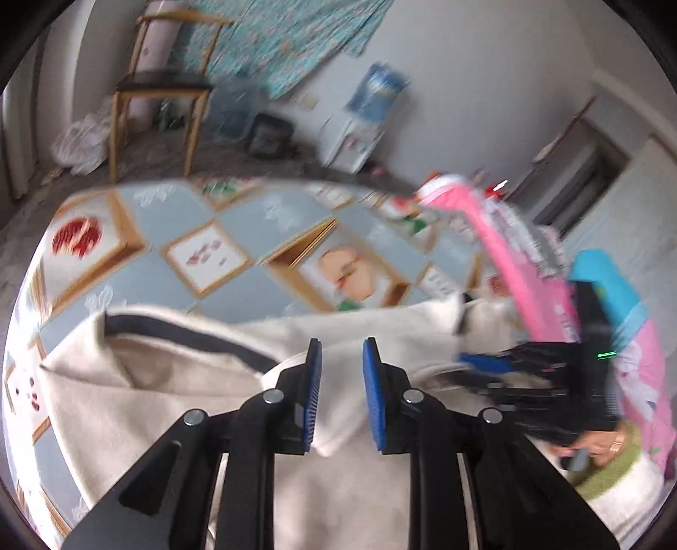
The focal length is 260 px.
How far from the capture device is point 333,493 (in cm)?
12.9

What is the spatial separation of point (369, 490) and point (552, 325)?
582 mm

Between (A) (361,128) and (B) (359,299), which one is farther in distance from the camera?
(A) (361,128)

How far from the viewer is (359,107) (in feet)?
4.206

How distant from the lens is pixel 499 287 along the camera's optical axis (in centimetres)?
39.6

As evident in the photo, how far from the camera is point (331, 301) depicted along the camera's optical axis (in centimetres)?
24.6

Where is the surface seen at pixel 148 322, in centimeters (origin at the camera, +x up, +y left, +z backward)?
(-2.3, 11.8, -12.9)

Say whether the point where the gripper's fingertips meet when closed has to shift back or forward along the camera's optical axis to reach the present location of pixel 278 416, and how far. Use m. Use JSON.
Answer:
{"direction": "back", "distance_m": 0.058}

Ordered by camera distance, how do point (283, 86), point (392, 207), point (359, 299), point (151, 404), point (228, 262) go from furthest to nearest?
point (283, 86), point (392, 207), point (359, 299), point (228, 262), point (151, 404)

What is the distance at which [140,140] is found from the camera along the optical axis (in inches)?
35.56

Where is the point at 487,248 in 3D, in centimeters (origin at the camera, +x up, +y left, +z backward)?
(7.6, -30.9, -47.5)

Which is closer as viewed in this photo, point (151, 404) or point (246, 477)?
point (246, 477)

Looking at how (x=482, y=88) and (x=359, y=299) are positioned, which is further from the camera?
(x=482, y=88)

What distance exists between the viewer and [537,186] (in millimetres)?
2342

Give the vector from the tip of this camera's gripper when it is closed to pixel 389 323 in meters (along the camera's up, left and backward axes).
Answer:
(0.004, -0.041, -0.077)

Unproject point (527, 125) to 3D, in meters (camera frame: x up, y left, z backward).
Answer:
(1.423, -1.683, -1.526)

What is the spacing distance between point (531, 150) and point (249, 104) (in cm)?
246.8

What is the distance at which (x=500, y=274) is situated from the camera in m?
0.424

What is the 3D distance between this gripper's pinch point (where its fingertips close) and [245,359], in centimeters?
5.7

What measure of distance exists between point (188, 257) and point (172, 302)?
0.047 meters

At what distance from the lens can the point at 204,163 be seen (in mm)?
1023

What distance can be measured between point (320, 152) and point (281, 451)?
1788 mm

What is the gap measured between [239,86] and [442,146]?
5.073 feet

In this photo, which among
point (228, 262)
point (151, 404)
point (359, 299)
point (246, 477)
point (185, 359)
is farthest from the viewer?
point (359, 299)

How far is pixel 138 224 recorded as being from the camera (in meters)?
0.192

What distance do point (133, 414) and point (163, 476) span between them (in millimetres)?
95

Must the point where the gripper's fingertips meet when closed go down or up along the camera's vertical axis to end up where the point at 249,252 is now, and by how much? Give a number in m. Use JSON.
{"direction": "up", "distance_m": 0.065}
